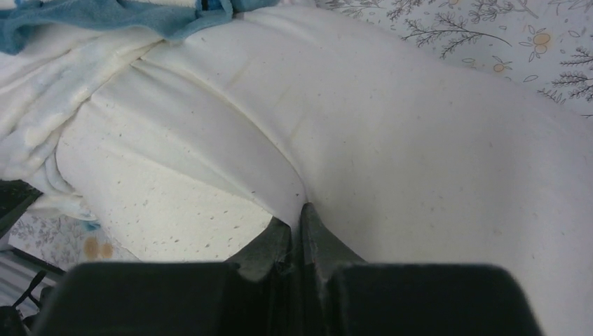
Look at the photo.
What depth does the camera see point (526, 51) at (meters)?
0.289
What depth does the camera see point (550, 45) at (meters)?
0.282
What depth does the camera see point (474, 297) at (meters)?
0.030
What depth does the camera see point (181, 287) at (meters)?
0.032
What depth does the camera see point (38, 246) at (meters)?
0.577
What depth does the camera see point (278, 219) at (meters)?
0.115
